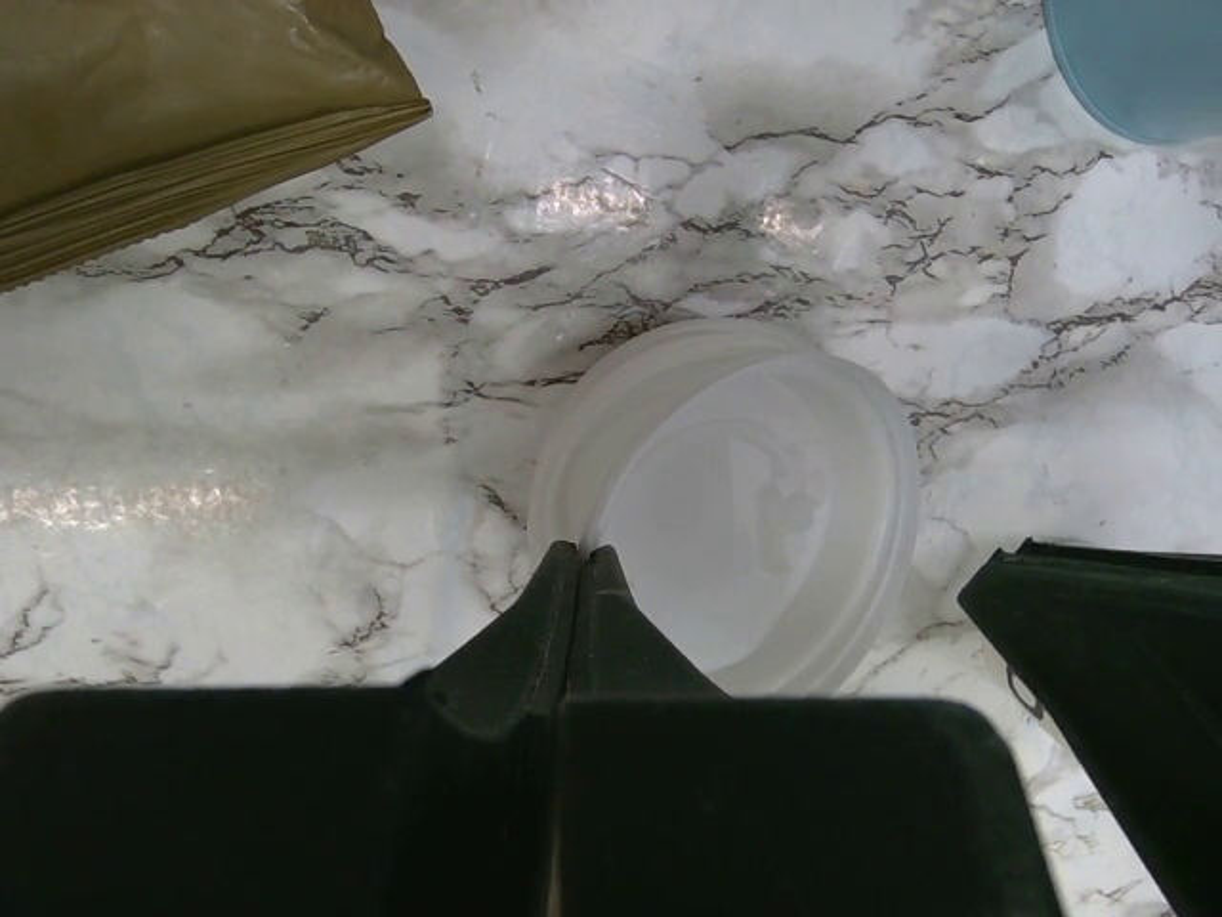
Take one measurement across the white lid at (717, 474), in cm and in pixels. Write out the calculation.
Real span ≈ 9.6 cm
Edges: (583, 378), (894, 600)
Apparent span = √((894 - 583)² + (600 - 378)²) = 382 px
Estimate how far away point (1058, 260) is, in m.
0.23
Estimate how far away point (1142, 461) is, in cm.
26.1
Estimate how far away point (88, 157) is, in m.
0.11
